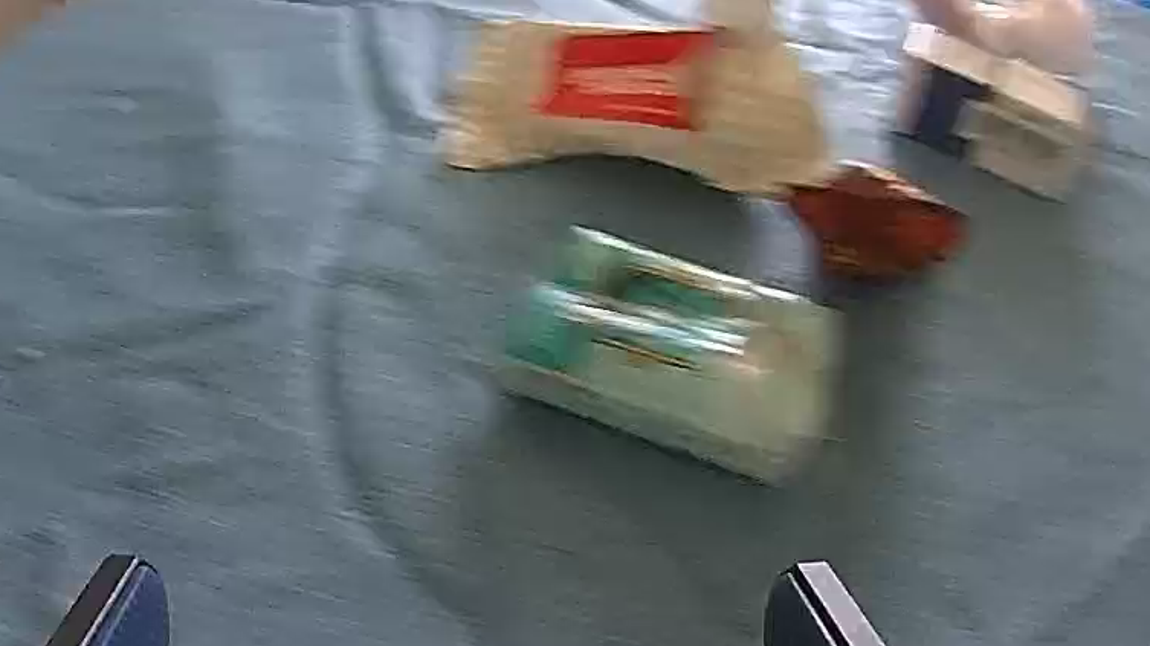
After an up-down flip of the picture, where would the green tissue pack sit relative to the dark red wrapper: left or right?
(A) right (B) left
B
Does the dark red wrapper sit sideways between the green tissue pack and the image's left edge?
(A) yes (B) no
B
